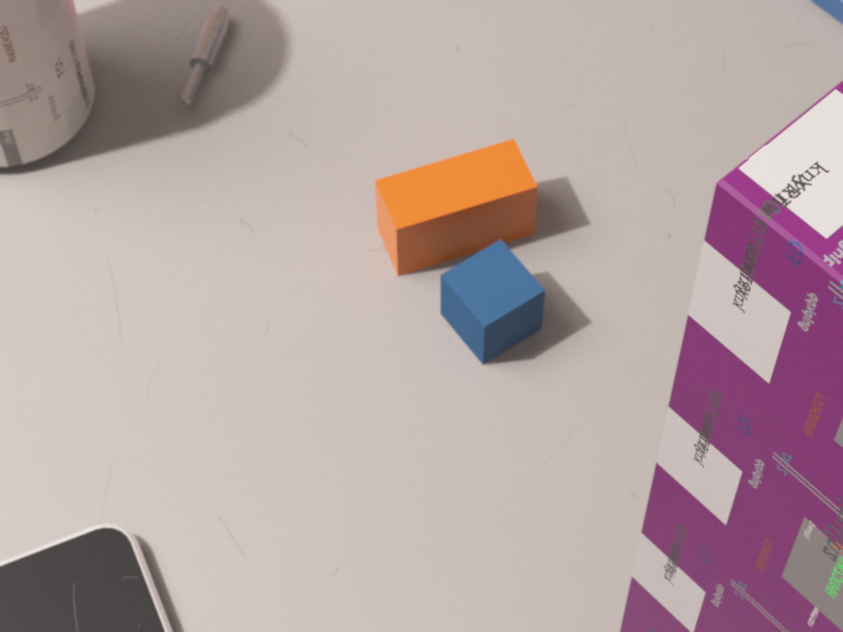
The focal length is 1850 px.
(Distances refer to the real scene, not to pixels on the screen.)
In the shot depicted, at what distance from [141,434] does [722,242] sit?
0.320m

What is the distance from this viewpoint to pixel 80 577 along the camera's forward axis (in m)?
0.563

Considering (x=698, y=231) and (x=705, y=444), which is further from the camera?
(x=698, y=231)

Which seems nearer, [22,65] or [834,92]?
[834,92]

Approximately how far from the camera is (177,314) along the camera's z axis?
622mm

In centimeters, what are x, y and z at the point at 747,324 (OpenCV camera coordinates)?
(5.7, 0.2, 32.7)

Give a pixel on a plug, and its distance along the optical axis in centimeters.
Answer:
(206,51), 67.1 centimeters

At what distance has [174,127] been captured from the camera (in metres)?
0.664

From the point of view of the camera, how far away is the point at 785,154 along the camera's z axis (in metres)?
0.308

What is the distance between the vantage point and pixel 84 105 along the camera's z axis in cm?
65.3

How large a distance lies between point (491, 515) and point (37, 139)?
20.7 cm

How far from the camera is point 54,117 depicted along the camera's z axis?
0.639m

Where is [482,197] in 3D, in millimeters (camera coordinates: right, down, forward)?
(20, -39, 612)

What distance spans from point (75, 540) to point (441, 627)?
0.379 ft

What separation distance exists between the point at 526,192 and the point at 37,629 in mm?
210

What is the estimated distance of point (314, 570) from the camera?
57.3 cm

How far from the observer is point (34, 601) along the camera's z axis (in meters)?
0.559

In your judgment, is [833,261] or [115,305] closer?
[833,261]
